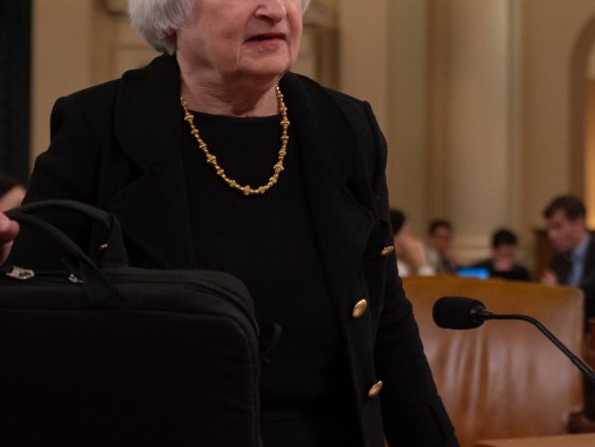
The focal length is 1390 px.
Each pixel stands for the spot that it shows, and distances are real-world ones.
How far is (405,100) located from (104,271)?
1094 cm

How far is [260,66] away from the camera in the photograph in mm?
1822

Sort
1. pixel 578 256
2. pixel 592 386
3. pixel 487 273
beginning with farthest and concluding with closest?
1. pixel 487 273
2. pixel 578 256
3. pixel 592 386

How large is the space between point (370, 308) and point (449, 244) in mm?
9307

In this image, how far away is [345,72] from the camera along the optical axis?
457 inches

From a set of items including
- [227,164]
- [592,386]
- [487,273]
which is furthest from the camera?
[487,273]

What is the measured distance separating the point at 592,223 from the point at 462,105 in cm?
173

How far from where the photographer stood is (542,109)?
12083 millimetres

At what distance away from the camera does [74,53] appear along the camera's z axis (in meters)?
10.9

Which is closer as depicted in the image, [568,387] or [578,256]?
[568,387]

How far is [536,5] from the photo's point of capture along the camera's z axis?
1204 cm

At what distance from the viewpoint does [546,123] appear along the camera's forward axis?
39.6 feet

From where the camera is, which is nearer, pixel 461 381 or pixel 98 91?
pixel 98 91

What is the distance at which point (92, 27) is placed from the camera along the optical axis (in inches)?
432

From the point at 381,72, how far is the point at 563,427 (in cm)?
903

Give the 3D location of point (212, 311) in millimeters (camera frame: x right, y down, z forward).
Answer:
(-76, 79, 1255)

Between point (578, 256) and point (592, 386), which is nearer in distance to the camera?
point (592, 386)

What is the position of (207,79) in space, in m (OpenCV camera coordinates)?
(-0.12, -0.19, 1.88)

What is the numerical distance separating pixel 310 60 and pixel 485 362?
28.9 ft

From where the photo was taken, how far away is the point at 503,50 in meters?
11.8

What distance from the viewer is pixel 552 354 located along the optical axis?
2867 mm

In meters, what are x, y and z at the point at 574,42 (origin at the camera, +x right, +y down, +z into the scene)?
(2.41, -1.57, 11.99)

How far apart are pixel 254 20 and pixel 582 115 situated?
34.6ft
